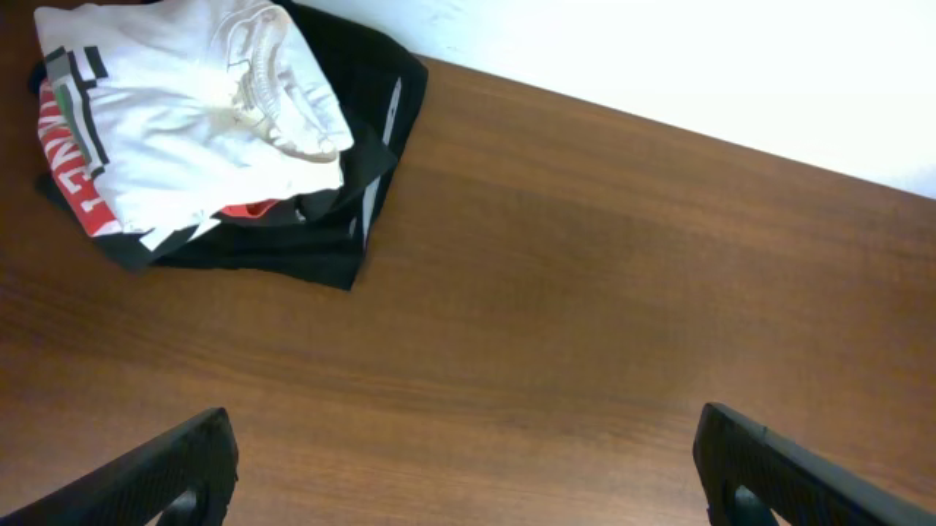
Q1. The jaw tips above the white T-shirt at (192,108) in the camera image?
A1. No.

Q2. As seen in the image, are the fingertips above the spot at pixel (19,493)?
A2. Yes.

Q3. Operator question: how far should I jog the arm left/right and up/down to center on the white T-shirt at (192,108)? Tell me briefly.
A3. I'd say 23.6 centimeters left and 1.5 centimeters up.

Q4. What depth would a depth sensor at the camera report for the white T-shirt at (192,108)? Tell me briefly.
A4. It's roughly 40.0 centimeters from the lens.

